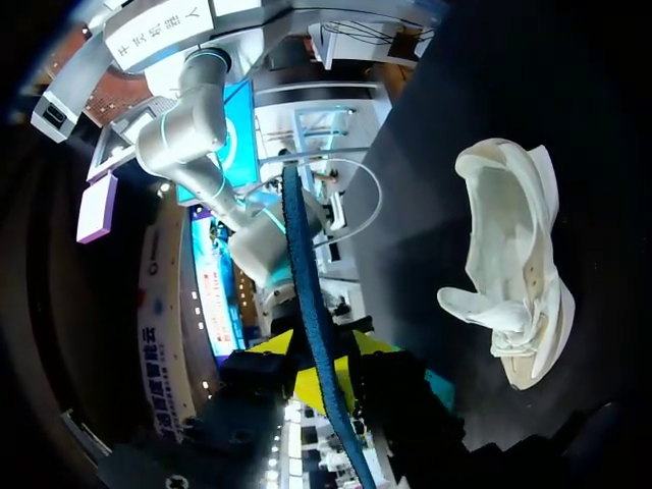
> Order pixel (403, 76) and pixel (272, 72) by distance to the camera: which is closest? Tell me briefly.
Pixel (403, 76) is closer.
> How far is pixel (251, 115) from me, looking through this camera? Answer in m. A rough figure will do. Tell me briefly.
I'd estimate 1.3m.
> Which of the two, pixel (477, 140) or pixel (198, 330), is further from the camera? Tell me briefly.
Pixel (198, 330) is the farther one.
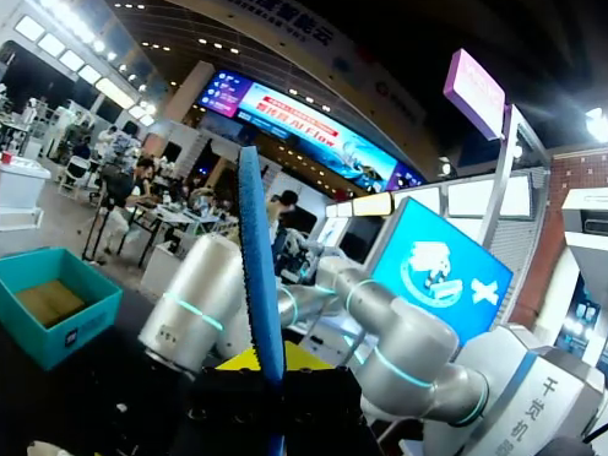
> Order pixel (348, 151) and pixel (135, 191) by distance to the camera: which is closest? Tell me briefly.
Pixel (135, 191) is closer.
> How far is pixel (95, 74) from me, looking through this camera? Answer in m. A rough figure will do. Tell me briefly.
I'd estimate 3.9m.
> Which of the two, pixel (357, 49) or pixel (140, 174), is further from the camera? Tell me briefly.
Pixel (357, 49) is the farther one.
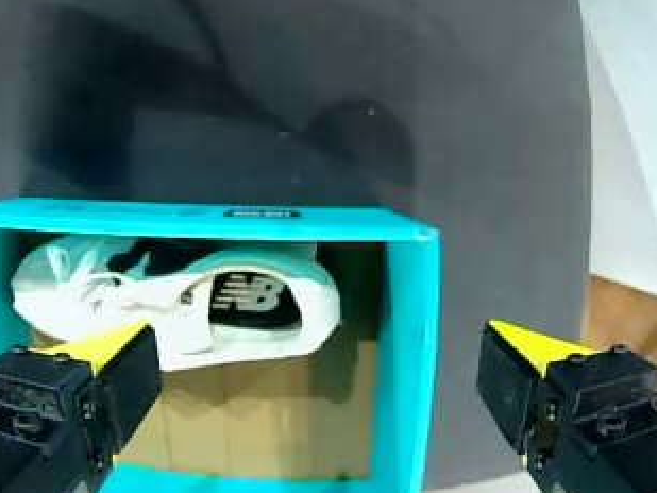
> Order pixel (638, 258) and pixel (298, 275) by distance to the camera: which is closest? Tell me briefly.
Pixel (298, 275) is closer.
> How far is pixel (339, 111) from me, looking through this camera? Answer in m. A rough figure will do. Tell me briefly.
I'd estimate 0.4m.
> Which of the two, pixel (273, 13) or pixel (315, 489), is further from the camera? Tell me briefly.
Pixel (315, 489) is the farther one.
